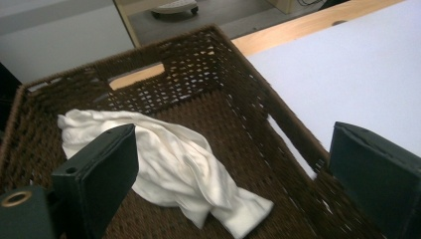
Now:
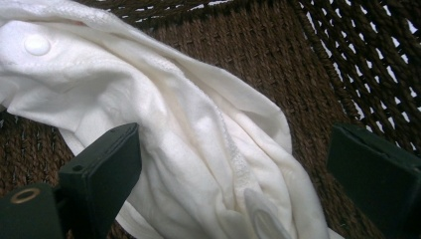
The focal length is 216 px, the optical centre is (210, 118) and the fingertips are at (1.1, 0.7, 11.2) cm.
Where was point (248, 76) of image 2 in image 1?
[202, 128]
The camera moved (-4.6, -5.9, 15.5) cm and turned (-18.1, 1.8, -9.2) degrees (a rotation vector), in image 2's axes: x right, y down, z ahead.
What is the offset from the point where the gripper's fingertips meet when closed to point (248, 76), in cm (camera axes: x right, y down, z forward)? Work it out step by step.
In image 1: (202, 128)
Lens distortion: small
With the camera's turn undone = (202, 128) rotated by (18.1, -1.8, 9.2) degrees = (199, 56)
Parallax in x = 199 − 248 = -49 px
Pixels from centre = 199 − 210 = -11 px
Depth = (focal length × move right − pixels from centre × move ahead) / parallax = (216 × (-4.6) − (-11) × 15.5) / (-49) = (-993.6 − (-170.5)) / (-49) = -823.1 / (-49) = 16.8 cm
Right of the camera = (x − centre x) × depth / focal length = (248 − 210) × 16.8 / 216 = 3.0 cm
Down from the camera = (y − centre y) × depth / focal length = (76 − 118) × 16.8 / 216 = -3.3 cm
Offset = (right, down, depth) − fingertips = (3.0, -3.3, 16.8) − (1.1, 0.7, 11.2) = (1.9, -4.0, 5.6) cm
Would closing now pinch that exact spot? no
